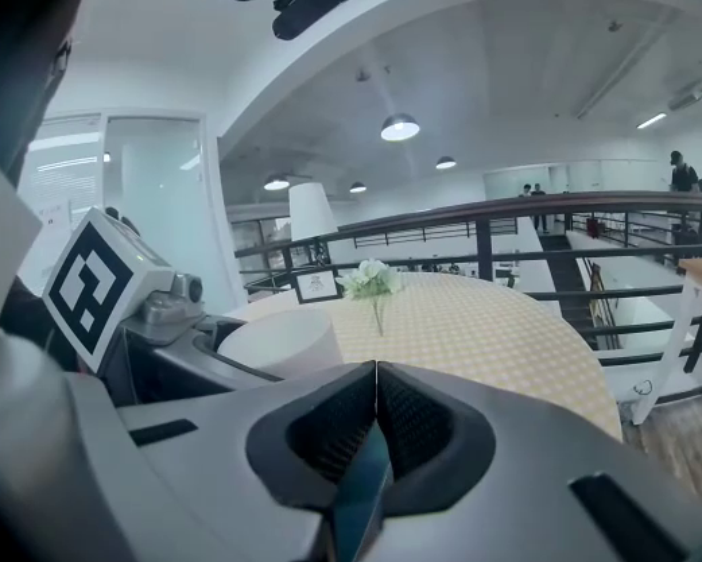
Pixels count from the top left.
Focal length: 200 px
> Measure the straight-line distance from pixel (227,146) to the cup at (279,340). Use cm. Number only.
254.0
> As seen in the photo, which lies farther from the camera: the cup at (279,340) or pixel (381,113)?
pixel (381,113)
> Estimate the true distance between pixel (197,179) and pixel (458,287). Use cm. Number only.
227.4
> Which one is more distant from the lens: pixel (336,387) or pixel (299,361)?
pixel (299,361)
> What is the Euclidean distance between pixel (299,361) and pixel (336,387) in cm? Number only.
3.5
